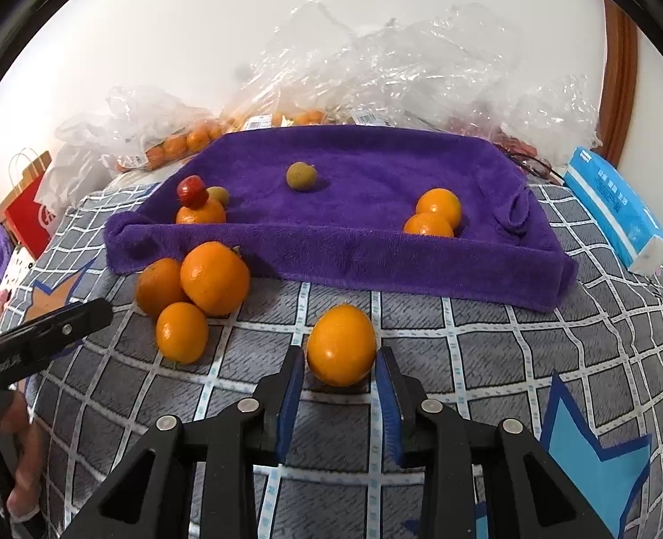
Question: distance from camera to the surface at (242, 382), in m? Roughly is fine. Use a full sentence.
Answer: The surface at (242, 382) appears at a camera distance of 0.12m.

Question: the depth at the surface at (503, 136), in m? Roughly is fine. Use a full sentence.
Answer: Relative to the camera, the surface at (503, 136) sits at a depth of 0.29m.

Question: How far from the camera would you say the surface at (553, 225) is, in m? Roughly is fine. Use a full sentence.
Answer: The z-distance from the camera to the surface at (553, 225) is 0.20m.

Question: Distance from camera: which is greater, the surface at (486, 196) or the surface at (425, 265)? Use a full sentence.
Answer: Out of the surface at (486, 196) and the surface at (425, 265), the one further from the camera is the surface at (486, 196).

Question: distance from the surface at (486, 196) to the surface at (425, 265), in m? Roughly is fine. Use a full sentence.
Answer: The Euclidean distance from the surface at (486, 196) to the surface at (425, 265) measures 0.13m.

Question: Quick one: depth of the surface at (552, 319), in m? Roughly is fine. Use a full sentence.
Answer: From the viewpoint of this photo, the surface at (552, 319) is 0.13m away.

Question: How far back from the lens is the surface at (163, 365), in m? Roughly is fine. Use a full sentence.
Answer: The surface at (163, 365) has a depth from the camera of 0.13m.

